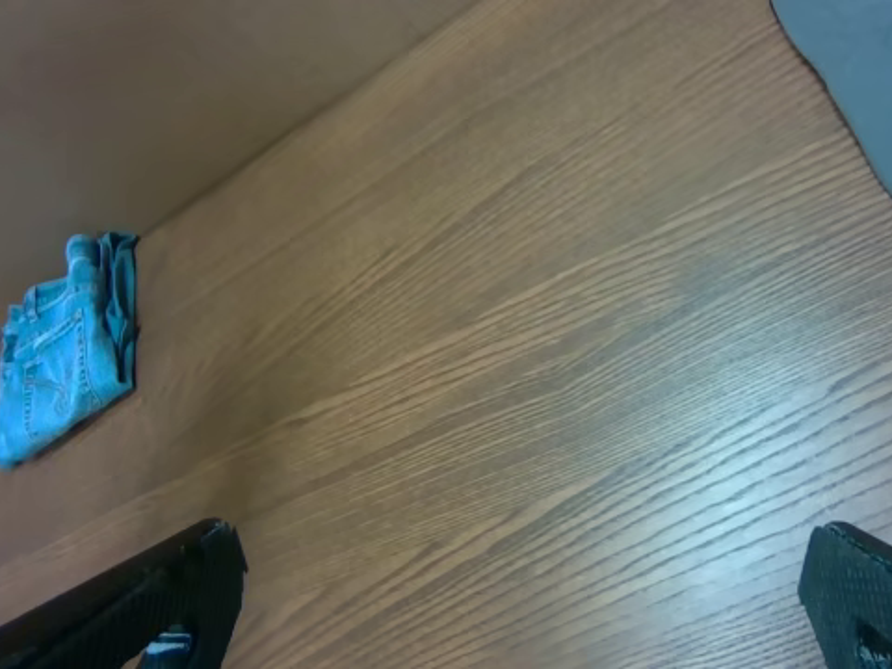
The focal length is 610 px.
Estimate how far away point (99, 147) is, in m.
0.693
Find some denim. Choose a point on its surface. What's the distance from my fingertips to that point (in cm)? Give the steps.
Where the fingertips would meet: at (520, 553), depth ≈ 9.5 cm
Denim: at (67, 355), depth ≈ 71.7 cm
Forward = object depth − fingertip depth = 71.7 − 9.5 = 62.2 cm
Right of the fingertips ≈ -54.5 cm
Down from the fingertips ≈ -0.6 cm
Straight-line distance = √(forward² + right² + down²) = √(62.2² + (-54.5)² + (-0.6)²) = 82.7 cm
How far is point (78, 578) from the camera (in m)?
0.637
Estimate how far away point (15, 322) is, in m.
0.803
